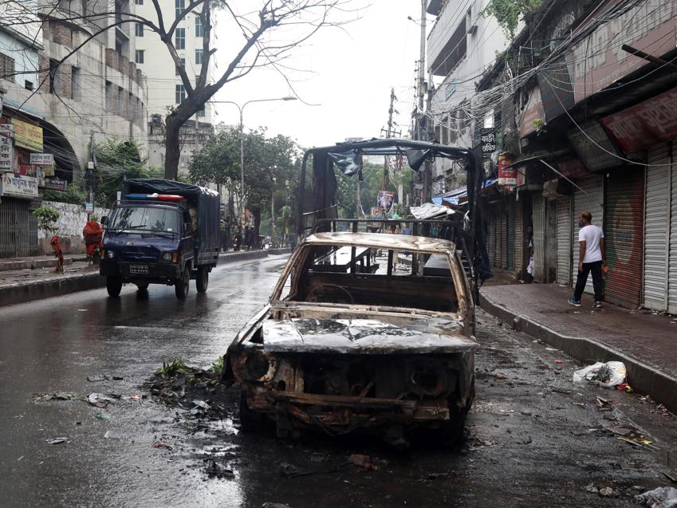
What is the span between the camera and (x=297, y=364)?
4416 mm

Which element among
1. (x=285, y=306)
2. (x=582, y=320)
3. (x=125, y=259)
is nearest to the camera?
(x=285, y=306)

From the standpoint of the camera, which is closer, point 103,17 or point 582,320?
point 582,320

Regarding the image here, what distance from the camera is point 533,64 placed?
62.9 ft

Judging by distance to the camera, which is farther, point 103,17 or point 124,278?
point 103,17

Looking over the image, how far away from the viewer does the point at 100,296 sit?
50.7 ft

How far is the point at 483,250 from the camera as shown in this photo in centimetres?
940

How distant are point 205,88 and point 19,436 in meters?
20.0

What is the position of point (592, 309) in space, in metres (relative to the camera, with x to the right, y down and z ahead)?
(4.96, 1.07, 13.40)

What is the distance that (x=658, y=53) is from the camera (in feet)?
33.6

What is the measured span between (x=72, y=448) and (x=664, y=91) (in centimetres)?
1020

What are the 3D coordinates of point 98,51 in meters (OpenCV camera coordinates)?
(-14.11, -11.90, 39.66)

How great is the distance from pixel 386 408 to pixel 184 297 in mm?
11172

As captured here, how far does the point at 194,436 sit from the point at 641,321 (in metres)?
8.97

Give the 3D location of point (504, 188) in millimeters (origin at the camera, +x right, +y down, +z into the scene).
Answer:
(5022, -1981, 20759)

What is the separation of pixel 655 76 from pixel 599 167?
15.8ft

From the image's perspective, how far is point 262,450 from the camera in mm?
4469

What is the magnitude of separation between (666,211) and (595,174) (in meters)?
3.74

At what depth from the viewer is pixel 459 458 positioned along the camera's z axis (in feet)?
14.9

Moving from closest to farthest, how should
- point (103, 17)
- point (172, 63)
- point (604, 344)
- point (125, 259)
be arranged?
point (604, 344)
point (125, 259)
point (103, 17)
point (172, 63)

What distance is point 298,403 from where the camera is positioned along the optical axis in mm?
4385

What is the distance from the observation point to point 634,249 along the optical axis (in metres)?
13.8

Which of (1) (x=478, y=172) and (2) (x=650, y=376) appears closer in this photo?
(2) (x=650, y=376)
